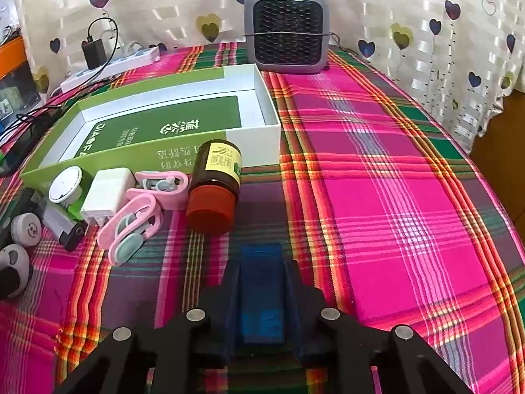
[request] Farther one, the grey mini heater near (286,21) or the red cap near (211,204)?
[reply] For the grey mini heater near (286,21) versus the red cap near (211,204), the deeper object is the grey mini heater.
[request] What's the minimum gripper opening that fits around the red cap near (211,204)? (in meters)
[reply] The real-world width of the red cap near (211,204) is close to 0.026 m.
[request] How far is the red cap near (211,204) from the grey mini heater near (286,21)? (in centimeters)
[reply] The actual distance between the red cap near (211,204) and the grey mini heater near (286,21) is close to 27.9 cm.
